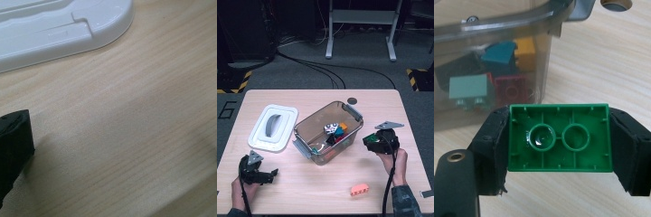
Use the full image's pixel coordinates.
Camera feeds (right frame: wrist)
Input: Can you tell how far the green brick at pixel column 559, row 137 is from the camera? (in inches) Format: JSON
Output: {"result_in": 3.5}
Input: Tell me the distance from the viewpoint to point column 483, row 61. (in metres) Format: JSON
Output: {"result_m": 0.126}
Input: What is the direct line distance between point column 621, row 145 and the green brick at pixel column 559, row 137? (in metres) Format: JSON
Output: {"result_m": 0.026}
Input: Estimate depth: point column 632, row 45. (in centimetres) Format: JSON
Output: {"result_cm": 26.5}
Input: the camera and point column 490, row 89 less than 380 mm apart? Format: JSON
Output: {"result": true}
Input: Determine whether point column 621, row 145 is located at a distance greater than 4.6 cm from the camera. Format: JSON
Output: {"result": true}
